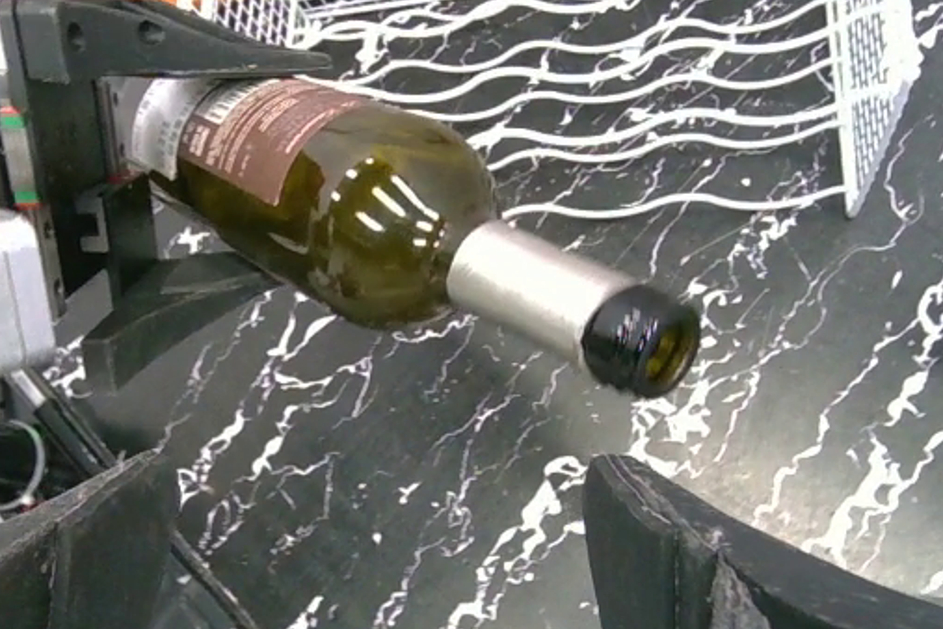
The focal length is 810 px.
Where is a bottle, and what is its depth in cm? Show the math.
Position in the image: (332, 181)
Opposite edges: (382, 328), (449, 131)
Size in pixels = √((449 − 382)² + (328 − 131)²) = 208 px
Real size ≈ 6.7 cm
Depth = focal length × real size ÷ size in pixels = 810 × 6.7 ÷ 208 = 26.1 cm
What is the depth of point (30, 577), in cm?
9.2
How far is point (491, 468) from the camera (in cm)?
49.8
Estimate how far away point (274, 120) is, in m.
0.276
